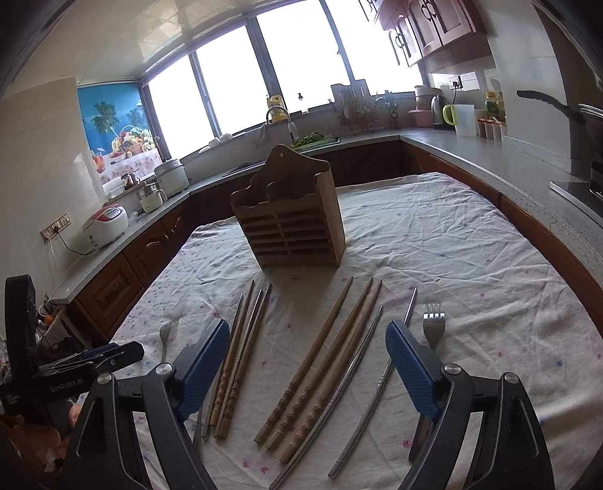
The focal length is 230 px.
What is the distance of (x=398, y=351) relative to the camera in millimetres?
95

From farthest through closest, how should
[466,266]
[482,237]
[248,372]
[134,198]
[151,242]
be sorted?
1. [134,198]
2. [151,242]
3. [482,237]
4. [466,266]
5. [248,372]

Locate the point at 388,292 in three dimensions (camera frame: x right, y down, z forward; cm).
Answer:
(10.0, 4.1, 26.8)

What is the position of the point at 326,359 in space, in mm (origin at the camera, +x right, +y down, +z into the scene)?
(20, 99, 214)

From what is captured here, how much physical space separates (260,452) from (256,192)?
364 mm

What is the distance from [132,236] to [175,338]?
3.341 ft

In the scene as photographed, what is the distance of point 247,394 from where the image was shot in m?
0.203

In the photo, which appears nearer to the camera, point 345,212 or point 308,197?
point 308,197

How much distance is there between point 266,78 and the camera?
60.92 inches

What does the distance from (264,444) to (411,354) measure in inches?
6.41

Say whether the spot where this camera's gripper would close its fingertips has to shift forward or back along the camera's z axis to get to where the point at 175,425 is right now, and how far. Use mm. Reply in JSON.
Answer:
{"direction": "back", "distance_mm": 86}

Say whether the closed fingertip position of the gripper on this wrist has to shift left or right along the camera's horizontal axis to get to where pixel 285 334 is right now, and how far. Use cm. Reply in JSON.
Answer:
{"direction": "left", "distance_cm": 2.5}

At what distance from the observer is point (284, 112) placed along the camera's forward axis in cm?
154.3

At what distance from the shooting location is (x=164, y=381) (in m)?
0.061

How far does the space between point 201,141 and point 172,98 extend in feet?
2.100

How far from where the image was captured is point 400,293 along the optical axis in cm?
26.1

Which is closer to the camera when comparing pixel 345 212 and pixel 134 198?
pixel 345 212

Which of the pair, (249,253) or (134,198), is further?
(134,198)

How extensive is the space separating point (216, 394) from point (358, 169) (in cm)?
129.1

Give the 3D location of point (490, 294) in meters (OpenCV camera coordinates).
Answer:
(0.213, 0.041, 0.205)

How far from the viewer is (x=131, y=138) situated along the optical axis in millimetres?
1511

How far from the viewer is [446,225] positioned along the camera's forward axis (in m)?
0.347

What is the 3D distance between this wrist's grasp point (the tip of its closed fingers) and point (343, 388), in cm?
10.3

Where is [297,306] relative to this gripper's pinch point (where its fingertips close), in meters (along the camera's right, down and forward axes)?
(-0.012, 0.025, 0.165)

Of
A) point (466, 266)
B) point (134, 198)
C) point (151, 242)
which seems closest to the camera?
point (466, 266)

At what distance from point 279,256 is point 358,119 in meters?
1.457

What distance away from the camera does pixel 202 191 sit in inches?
56.50
